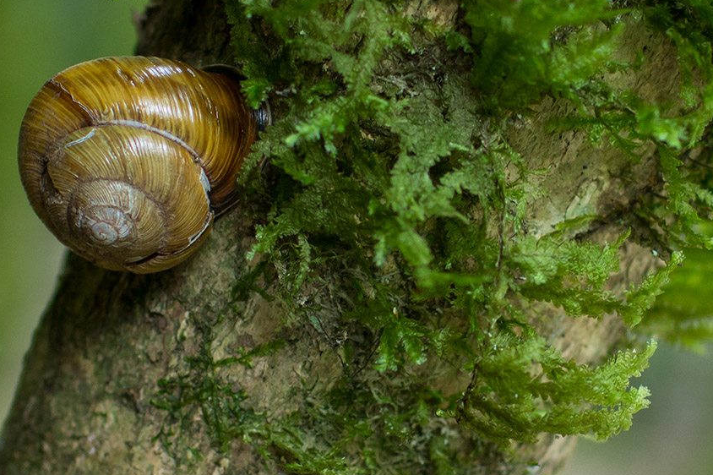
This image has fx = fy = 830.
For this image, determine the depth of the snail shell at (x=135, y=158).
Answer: Approx. 12.0 centimetres.
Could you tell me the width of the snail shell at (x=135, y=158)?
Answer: Approx. 3.6 centimetres.
